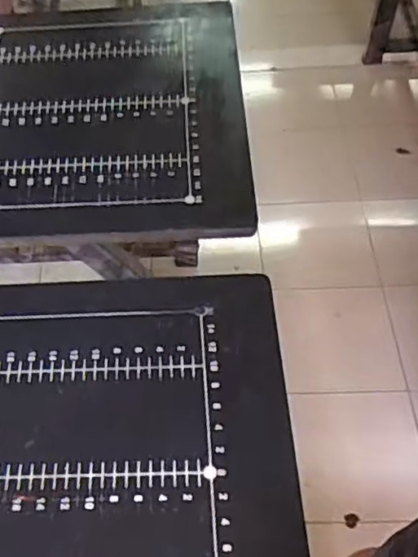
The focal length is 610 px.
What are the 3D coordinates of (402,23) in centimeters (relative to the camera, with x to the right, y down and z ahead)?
(72.9, -96.6, 253.2)

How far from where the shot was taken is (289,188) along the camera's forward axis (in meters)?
2.072

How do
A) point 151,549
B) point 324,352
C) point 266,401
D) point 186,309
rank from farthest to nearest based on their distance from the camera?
point 324,352
point 186,309
point 266,401
point 151,549

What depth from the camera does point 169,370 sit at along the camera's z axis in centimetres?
54.9

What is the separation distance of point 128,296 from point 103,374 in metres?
0.087

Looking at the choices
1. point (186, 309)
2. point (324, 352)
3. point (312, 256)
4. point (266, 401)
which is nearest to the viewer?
point (266, 401)

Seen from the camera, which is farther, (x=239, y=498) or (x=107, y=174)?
(x=107, y=174)

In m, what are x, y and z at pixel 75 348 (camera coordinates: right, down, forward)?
(-0.126, 0.067, 0.557)

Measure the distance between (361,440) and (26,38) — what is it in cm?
113.1

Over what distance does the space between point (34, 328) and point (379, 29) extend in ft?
6.575

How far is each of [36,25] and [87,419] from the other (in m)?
0.612

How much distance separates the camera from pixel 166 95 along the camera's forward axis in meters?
0.775

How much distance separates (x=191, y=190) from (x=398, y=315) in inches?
45.06

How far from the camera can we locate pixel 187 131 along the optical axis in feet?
2.467

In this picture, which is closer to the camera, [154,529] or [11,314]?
[154,529]

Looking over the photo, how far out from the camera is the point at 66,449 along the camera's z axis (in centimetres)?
49.7

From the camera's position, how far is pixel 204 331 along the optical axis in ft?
1.881

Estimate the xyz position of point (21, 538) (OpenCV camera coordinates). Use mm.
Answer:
(-149, 208, 453)

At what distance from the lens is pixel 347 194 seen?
212.3 centimetres

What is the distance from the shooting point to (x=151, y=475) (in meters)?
0.488

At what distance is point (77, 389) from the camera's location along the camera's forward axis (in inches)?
21.01

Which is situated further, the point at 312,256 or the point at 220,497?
the point at 312,256

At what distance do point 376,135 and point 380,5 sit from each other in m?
0.442
